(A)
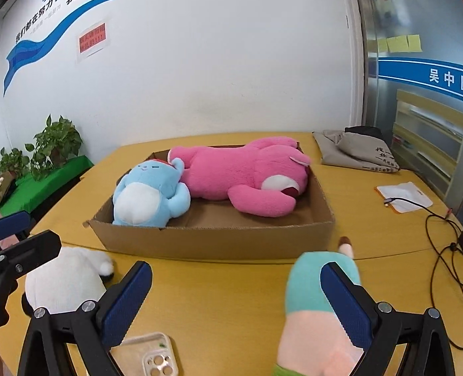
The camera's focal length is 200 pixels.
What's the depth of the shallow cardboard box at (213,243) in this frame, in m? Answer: around 0.310 m
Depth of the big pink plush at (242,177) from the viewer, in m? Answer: around 0.430 m
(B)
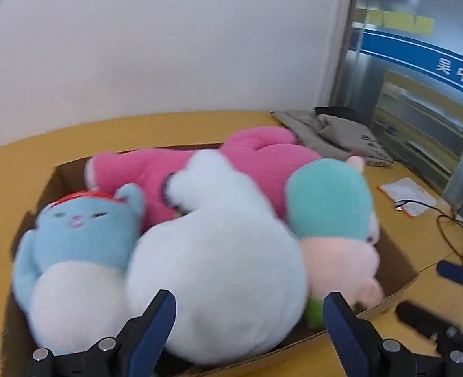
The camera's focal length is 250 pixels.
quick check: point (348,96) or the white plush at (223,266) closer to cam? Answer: the white plush at (223,266)
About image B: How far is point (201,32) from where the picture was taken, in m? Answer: around 0.728 m
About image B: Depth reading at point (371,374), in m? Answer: around 0.051 m
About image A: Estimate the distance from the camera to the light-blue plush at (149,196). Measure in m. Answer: around 0.367 m
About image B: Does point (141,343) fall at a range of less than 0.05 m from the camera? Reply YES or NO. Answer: NO
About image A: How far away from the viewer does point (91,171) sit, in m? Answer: around 0.815 m
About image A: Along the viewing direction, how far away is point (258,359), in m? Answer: around 0.185 m
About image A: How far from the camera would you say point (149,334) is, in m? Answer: around 0.215 m
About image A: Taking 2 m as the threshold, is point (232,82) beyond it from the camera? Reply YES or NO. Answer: NO
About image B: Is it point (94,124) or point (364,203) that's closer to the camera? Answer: point (364,203)
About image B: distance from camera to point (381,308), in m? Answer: around 0.210 m
